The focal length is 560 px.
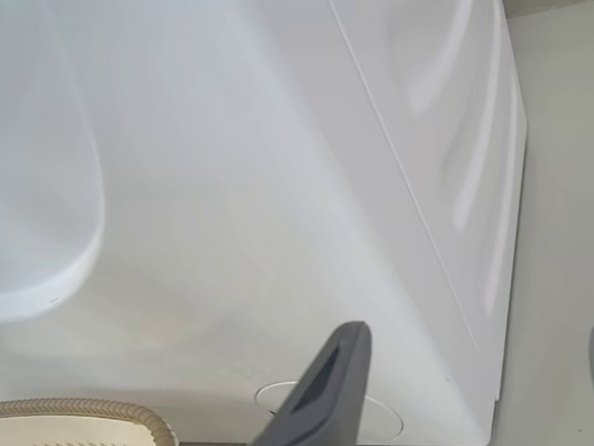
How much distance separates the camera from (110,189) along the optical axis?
0.270 m

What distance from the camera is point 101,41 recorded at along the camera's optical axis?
0.687 feet

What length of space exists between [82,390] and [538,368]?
1.201 ft

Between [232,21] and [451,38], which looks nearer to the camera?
[232,21]

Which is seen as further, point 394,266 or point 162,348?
point 162,348

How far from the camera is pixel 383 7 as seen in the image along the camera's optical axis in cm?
26.9

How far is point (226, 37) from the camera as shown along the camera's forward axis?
0.190m

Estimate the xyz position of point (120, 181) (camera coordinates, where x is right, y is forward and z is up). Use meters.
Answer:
(-0.071, 0.264, 0.017)

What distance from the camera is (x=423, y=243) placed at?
0.292 meters

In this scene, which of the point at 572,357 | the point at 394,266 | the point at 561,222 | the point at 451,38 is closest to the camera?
the point at 394,266

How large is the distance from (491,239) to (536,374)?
12.0cm

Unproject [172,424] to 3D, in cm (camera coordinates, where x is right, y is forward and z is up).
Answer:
(-10.2, 51.2, -17.3)

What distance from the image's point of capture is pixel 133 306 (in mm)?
351

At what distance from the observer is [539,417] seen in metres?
0.392

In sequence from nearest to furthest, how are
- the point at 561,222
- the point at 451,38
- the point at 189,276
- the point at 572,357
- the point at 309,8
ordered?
the point at 309,8, the point at 189,276, the point at 451,38, the point at 572,357, the point at 561,222

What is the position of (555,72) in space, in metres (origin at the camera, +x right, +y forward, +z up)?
(0.345, 0.696, 0.208)

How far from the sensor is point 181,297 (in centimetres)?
32.7

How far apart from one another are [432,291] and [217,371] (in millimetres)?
169

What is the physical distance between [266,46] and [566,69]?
0.639 meters

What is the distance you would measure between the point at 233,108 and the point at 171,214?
7.7 cm

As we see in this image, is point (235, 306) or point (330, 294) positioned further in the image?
point (235, 306)

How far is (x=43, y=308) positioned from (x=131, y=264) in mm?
107

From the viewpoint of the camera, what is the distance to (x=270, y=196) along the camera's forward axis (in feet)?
0.791
